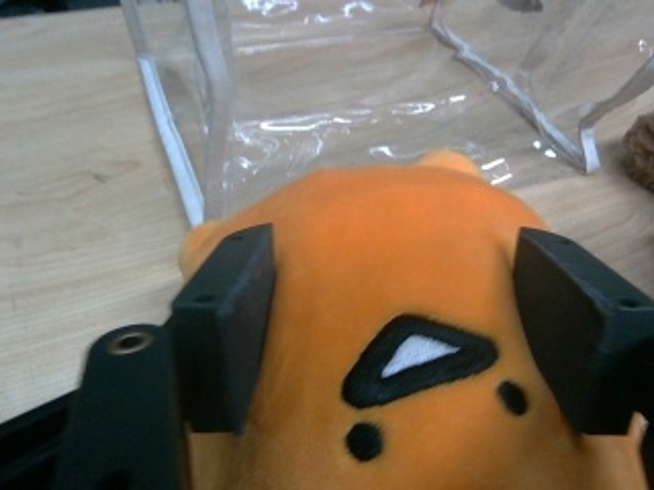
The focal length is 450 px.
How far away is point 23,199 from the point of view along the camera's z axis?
0.240 metres

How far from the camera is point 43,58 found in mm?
321

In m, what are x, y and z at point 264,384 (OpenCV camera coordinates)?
(-0.012, 0.027, 0.086)

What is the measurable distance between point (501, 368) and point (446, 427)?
0.67 inches

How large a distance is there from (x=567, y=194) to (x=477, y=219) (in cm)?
19.0

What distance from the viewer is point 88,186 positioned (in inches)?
9.77

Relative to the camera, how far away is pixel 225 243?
9.4 centimetres

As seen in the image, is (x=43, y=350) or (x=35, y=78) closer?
(x=43, y=350)

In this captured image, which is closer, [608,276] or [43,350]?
[608,276]

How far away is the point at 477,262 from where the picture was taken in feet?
0.319

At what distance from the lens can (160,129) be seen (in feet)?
0.913

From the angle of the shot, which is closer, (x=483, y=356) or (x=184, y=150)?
(x=483, y=356)

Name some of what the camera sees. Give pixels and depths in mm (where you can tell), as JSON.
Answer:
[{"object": "clear bag", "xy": [360, 92]}, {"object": "orange plush", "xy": [401, 266], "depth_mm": 95}]

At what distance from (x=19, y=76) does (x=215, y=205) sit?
220 millimetres

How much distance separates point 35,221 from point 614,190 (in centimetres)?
33.1

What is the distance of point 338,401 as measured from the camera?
80mm

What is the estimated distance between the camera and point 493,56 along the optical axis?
364 mm

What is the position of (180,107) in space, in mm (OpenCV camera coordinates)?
(-95, -90, 295)
